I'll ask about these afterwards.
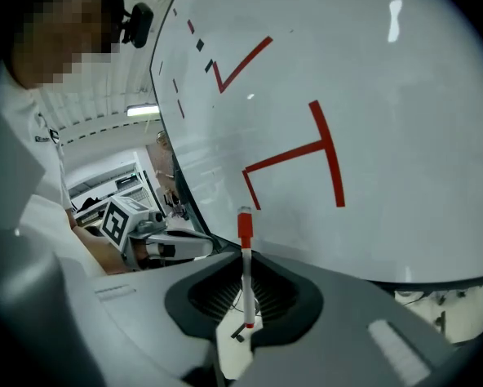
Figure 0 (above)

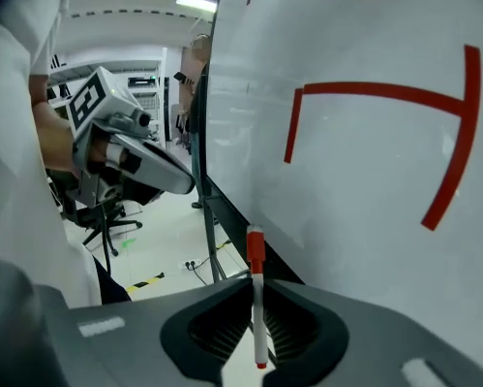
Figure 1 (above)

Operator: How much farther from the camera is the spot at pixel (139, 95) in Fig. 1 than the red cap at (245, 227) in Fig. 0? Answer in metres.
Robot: 1.642m
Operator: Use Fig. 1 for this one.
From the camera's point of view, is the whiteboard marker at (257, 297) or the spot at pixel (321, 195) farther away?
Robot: the spot at pixel (321, 195)
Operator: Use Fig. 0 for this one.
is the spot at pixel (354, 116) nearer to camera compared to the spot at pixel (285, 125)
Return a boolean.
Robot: true
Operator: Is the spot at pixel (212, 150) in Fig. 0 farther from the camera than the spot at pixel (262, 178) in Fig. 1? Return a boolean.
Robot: true
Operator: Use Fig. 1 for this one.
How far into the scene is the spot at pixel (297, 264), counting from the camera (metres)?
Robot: around 0.166m
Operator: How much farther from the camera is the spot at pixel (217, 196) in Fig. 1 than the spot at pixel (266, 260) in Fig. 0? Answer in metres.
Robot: 0.300m
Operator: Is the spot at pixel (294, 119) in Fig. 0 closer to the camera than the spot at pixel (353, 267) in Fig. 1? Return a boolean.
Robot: false
